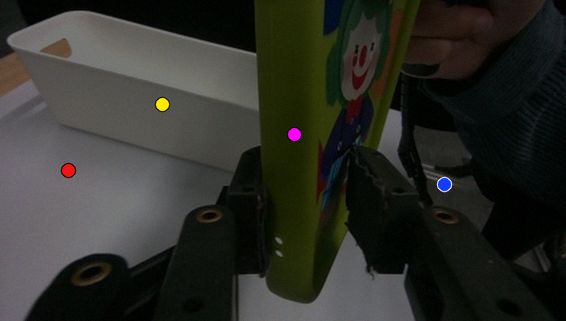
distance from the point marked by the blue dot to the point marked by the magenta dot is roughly 142.0 cm
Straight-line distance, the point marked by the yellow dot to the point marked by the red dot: 12.0 cm.
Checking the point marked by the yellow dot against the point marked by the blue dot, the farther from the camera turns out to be the point marked by the blue dot.
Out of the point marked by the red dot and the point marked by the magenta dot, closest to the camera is the point marked by the magenta dot.
